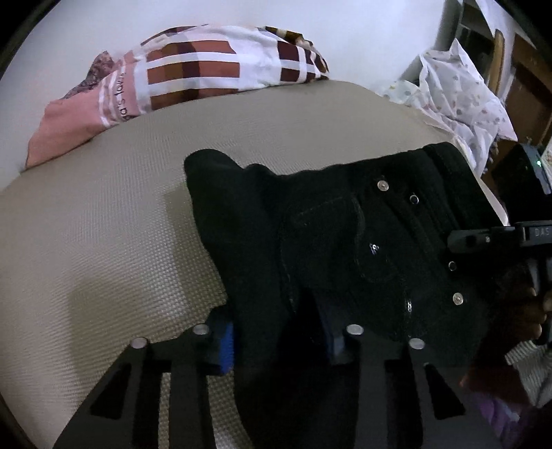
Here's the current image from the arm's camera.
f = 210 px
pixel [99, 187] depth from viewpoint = 18.5 cm.
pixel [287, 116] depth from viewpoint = 29.9 cm.
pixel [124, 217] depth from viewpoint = 16.5 cm.
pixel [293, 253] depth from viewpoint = 13.4 cm.
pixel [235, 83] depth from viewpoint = 32.7 cm.
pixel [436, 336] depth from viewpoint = 11.1 cm.
